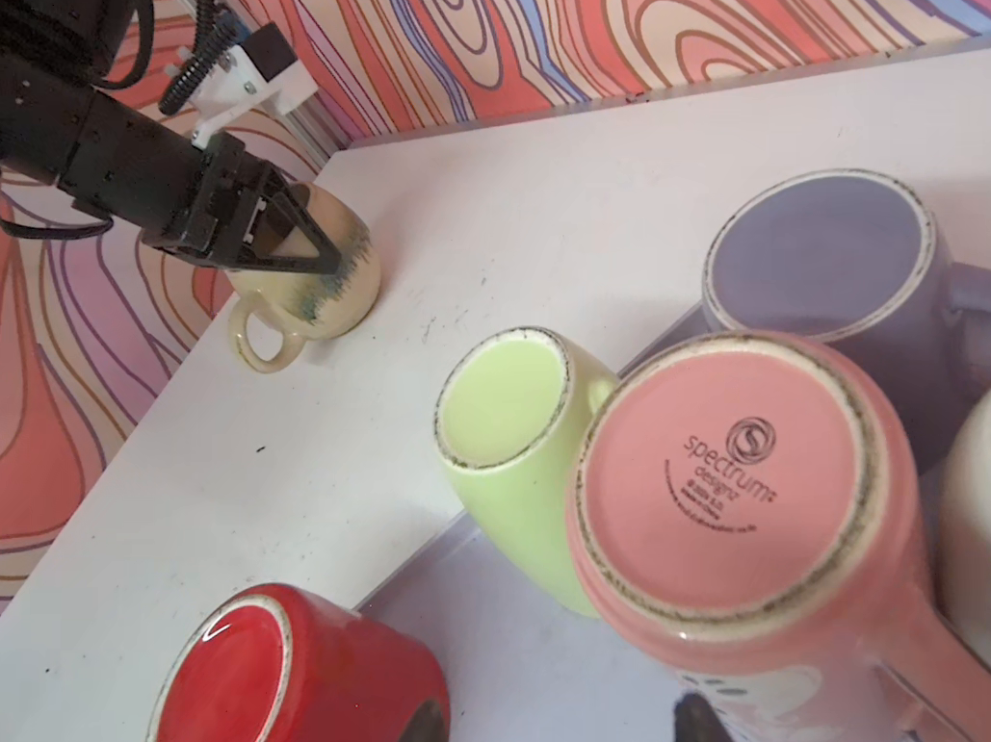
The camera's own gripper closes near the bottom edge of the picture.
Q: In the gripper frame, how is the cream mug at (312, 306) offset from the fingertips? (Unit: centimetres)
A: Left by 16.1 cm, down by 8.4 cm, forward by 36.2 cm.
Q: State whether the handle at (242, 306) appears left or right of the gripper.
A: Left.
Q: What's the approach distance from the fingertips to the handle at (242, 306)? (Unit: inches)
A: 13.8 in.
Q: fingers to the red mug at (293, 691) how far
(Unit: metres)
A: 0.167 m.
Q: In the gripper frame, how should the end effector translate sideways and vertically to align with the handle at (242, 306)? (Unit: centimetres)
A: Left by 20.3 cm, down by 7.9 cm.
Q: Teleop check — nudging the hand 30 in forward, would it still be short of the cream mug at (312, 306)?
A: No.
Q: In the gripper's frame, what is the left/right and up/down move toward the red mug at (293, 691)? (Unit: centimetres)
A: Left by 8.6 cm, down by 10.9 cm.
